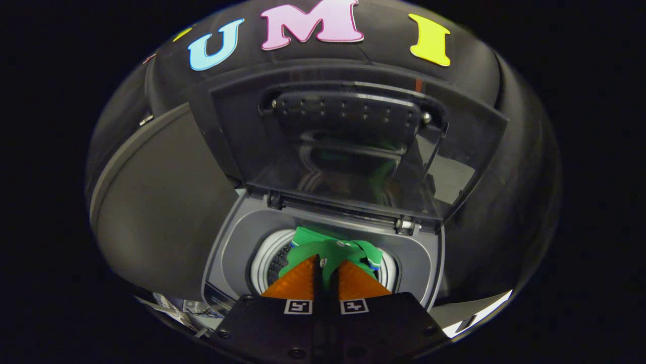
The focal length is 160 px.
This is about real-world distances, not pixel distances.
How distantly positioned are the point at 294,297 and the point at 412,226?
25.8 centimetres

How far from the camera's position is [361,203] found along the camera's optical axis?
0.286m

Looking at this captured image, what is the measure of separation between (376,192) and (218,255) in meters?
0.330

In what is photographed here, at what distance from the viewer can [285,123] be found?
0.204 m

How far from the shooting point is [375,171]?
0.755 ft

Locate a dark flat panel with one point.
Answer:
(161, 202)

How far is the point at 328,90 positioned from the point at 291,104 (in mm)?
52

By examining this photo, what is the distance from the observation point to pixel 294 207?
0.312 meters

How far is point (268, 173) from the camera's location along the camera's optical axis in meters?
0.295

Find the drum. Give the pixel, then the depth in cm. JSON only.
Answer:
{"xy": [270, 255], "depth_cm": 28.8}

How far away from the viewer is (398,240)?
0.254 m

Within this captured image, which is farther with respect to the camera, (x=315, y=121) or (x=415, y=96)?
(x=315, y=121)

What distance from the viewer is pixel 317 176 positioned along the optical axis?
26.8 cm

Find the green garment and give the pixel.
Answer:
[330, 247]

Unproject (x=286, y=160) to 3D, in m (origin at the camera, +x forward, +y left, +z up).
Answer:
(0.258, 0.067, 0.046)

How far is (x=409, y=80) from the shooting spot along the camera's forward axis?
12.3 centimetres

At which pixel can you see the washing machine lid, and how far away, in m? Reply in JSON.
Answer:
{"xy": [354, 151], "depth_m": 0.214}

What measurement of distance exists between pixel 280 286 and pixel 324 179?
204mm

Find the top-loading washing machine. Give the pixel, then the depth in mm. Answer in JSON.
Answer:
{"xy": [227, 253], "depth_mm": 216}

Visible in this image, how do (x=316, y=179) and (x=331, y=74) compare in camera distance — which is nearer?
(x=331, y=74)

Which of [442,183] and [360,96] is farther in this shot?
[442,183]

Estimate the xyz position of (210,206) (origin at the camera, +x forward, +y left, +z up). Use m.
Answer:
(0.266, 0.241, -0.050)
